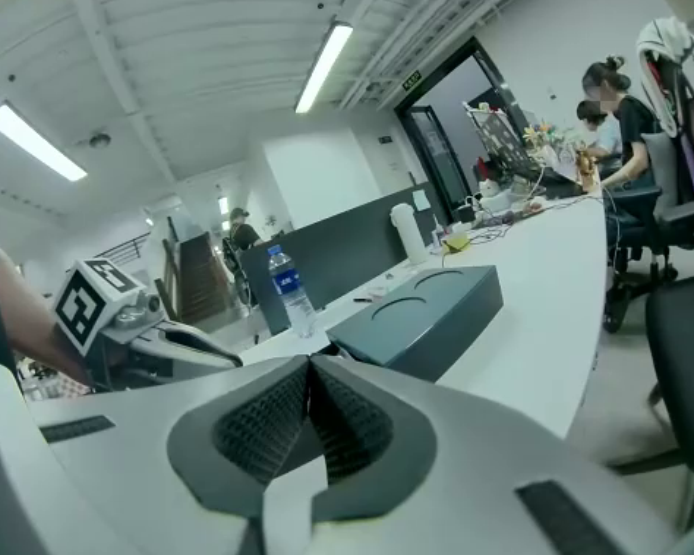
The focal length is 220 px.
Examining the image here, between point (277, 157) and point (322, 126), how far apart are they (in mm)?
852

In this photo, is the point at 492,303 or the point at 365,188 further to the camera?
the point at 365,188

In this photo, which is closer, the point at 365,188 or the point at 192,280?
the point at 365,188

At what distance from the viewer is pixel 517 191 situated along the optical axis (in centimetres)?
93.9

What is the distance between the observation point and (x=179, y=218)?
3.26 meters

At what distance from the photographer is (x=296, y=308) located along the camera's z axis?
504mm

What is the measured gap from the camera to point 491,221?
801 mm

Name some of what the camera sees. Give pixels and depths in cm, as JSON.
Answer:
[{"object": "container", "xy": [422, 309], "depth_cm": 30.0}]

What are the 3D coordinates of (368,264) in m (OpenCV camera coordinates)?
(0.069, -0.042, 0.723)

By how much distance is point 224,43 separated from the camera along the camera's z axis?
104.5 cm

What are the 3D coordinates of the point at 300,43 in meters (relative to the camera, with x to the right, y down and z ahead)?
(-0.375, -2.292, 1.420)

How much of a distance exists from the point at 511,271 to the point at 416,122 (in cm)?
405.7

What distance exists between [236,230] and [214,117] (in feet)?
4.81

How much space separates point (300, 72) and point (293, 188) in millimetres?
1419

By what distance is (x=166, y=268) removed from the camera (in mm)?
3185

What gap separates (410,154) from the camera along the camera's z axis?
11.201ft

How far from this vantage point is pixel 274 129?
7.586 ft
